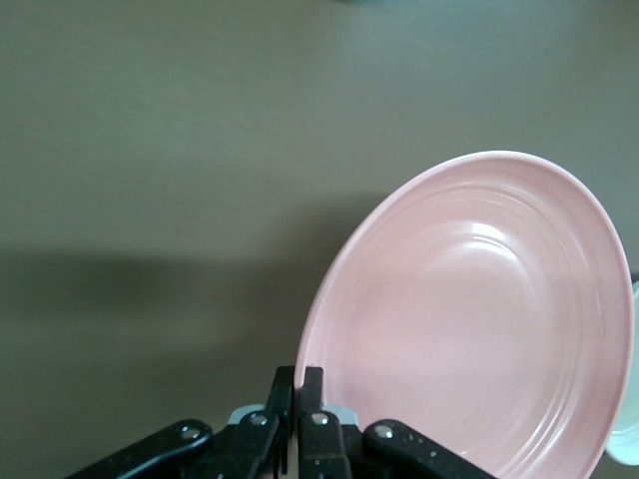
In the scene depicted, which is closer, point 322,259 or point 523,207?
point 523,207

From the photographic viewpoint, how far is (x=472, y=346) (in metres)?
0.187

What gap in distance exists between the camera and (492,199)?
17.2 centimetres

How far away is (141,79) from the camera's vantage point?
0.192 m

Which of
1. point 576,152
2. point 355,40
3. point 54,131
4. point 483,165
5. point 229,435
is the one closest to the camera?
point 229,435

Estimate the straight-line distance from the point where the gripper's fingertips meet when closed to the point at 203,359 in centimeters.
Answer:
8.0

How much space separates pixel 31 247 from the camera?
18.2cm

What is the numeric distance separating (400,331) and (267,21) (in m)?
0.179

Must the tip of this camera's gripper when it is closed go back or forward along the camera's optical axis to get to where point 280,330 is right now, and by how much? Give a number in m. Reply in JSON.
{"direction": "forward", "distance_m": 0.072}

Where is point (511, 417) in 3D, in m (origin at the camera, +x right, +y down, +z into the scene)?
(0.097, 0.089, 0.197)

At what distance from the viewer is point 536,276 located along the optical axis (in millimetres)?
192

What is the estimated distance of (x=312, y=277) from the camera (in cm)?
24.1

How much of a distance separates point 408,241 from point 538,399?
11.6 centimetres

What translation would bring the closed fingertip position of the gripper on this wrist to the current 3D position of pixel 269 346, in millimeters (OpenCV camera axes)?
(-22, 0, 70)

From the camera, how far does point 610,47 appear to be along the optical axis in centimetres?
32.4

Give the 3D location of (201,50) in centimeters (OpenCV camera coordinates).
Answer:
(-6.3, -10.1, 20.1)

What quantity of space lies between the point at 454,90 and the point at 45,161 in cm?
24.8

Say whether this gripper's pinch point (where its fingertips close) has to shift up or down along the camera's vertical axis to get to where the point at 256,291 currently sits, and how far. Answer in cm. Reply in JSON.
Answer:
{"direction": "up", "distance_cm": 3.4}

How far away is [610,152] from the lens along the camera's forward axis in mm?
341

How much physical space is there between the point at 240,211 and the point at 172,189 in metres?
0.038

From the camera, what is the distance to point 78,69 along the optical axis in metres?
0.181

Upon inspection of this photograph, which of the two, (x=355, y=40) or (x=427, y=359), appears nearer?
(x=427, y=359)

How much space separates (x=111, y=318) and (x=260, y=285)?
79 millimetres

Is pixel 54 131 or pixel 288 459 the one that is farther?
pixel 54 131

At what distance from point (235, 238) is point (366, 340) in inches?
3.81

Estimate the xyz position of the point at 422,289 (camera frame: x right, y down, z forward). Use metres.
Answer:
(0.045, 0.021, 0.175)

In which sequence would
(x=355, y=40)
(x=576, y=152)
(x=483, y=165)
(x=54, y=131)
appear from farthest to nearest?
1. (x=576, y=152)
2. (x=355, y=40)
3. (x=54, y=131)
4. (x=483, y=165)
